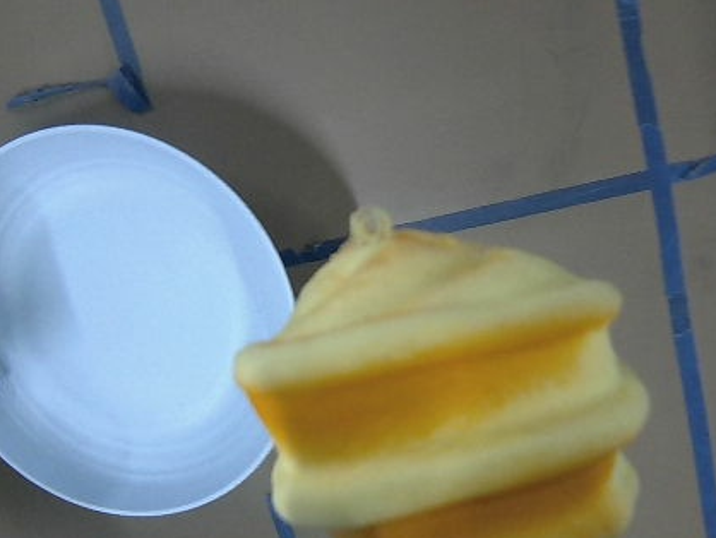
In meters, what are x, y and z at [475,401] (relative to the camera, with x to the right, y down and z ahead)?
(0.015, 0.018, 0.103)

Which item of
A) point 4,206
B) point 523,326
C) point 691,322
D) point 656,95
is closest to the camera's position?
point 523,326

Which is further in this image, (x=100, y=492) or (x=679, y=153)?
(x=100, y=492)

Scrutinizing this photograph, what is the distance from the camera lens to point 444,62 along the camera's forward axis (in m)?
0.384

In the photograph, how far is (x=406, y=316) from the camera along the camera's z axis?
10.4 centimetres

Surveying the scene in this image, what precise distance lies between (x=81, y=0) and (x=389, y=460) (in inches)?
14.58

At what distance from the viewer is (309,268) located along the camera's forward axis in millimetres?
427

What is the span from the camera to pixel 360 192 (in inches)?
16.15

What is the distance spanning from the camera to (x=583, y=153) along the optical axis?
385 millimetres

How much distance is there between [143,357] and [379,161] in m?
0.180

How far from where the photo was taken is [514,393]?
0.341 ft

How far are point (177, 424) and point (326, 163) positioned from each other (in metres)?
0.177

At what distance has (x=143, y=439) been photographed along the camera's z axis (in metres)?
0.462

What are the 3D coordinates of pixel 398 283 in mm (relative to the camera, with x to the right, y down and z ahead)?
(6, 2, 109)

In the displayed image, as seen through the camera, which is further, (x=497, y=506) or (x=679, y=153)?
(x=679, y=153)

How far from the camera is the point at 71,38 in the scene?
1.358 feet

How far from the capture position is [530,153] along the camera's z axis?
389mm

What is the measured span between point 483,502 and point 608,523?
0.060ft

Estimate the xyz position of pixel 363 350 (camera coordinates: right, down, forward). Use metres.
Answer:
(0.001, 0.010, 0.102)

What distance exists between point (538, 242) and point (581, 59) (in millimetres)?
92

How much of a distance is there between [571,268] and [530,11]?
12.8 centimetres

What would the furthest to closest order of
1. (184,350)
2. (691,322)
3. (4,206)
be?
(184,350)
(4,206)
(691,322)

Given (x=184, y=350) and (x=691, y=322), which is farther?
(x=184, y=350)
